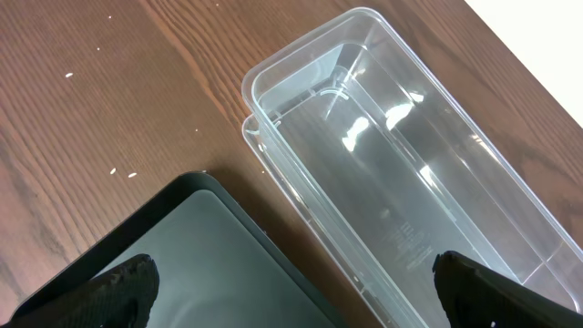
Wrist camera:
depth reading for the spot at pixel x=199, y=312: 0.263 m
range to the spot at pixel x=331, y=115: 0.325 m
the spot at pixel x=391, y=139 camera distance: 0.328 m
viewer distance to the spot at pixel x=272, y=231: 0.287 m
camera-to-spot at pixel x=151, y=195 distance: 0.281 m
